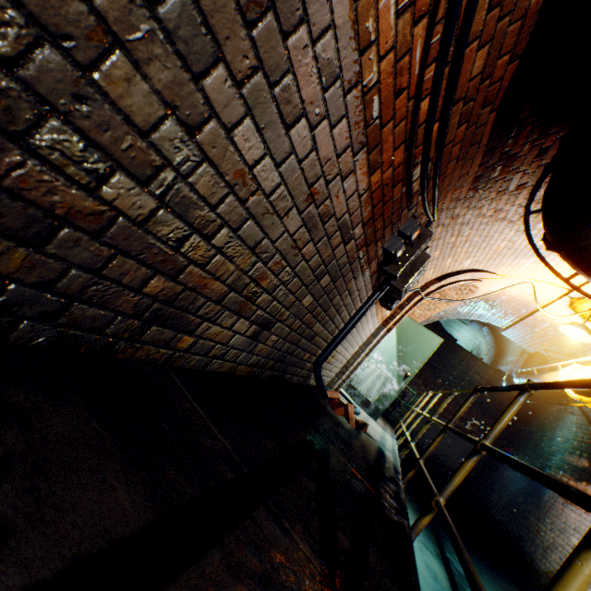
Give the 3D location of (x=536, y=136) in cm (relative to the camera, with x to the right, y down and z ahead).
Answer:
(191, -126, 234)

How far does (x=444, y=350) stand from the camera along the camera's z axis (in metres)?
12.1

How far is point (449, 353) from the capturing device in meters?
12.0

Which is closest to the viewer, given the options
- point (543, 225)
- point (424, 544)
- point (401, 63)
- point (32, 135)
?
point (32, 135)

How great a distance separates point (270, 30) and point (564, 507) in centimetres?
900

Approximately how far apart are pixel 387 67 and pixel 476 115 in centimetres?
112

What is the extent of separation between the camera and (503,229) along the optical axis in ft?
12.3

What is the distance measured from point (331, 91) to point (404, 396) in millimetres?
12733

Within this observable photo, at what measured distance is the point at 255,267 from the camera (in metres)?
1.38

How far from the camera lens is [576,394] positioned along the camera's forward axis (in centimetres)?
482

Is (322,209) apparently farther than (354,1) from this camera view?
Yes

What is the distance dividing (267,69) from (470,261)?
470 cm

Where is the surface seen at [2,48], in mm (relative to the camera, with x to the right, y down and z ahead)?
(-485, -409, 489)

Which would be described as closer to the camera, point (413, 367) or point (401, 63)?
point (401, 63)

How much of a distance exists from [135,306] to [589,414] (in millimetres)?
9017

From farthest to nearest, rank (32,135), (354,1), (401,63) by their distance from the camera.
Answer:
(401,63) > (354,1) > (32,135)

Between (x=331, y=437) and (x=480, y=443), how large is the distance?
1.05m

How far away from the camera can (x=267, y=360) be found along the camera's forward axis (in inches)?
87.1

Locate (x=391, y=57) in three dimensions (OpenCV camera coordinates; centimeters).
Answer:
(37, -92, 114)

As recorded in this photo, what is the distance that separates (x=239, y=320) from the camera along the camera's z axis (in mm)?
1570

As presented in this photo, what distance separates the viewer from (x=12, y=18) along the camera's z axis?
0.48m

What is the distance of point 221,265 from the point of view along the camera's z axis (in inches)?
47.2

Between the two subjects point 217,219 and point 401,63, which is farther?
point 401,63
